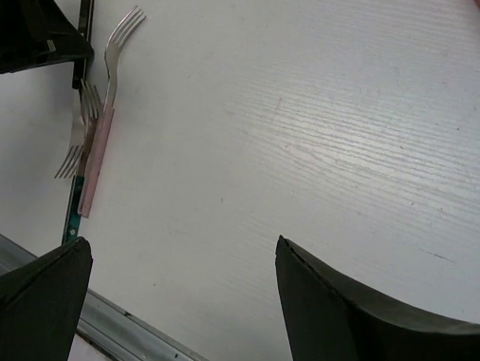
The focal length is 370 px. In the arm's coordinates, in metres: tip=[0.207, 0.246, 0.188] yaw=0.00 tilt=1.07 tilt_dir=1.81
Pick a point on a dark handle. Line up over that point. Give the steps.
Dark handle: pixel (87, 0)
Where the gripper would land: (273, 251)
Offset right in the image ≈ -0.191 m
Offset up in the image ≈ 0.266 m
Image right, in the arm's axes = (cos(yaw), sin(yaw)) = (cos(0.00), sin(0.00)) = (1.000, 0.000)
Image up, in the arm's axes = (-sin(yaw), cos(yaw)) = (0.000, 1.000)
Move = offset right · image right + offset up · image up = -0.191 · (1.000, 0.000) + 0.266 · (0.000, 1.000) = (-0.191, 0.266) m
Target = tip + move = (0.207, 0.246) + (-0.191, 0.266) = (0.016, 0.512) m
Distance to move = √((-0.191)² + 0.266²) = 0.327 m
Lined up to begin with (within 0.02 m)? 0.327 ≥ 0.02, so no
